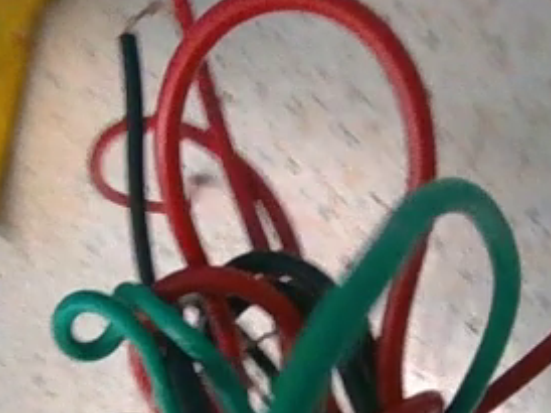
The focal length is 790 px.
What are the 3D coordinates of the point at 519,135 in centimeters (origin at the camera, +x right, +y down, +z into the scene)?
(5.4, -1.5, 17.8)

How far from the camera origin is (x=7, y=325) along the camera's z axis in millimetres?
340

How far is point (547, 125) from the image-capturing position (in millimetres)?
173

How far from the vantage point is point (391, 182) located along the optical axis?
0.659 feet

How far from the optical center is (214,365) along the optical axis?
9.4 centimetres

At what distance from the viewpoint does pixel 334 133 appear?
0.21m

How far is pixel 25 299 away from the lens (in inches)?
12.90

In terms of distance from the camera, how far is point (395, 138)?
200 mm

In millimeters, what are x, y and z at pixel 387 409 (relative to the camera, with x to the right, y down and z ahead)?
(13, 24, 93)

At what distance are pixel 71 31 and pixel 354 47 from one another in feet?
0.44

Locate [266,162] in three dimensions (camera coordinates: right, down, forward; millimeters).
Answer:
(-3, -12, 231)

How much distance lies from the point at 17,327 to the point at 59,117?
0.312ft

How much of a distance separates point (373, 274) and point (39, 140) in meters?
0.27

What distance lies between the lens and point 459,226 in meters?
0.19

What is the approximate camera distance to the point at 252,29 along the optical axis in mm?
234

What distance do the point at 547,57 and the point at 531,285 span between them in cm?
4.9
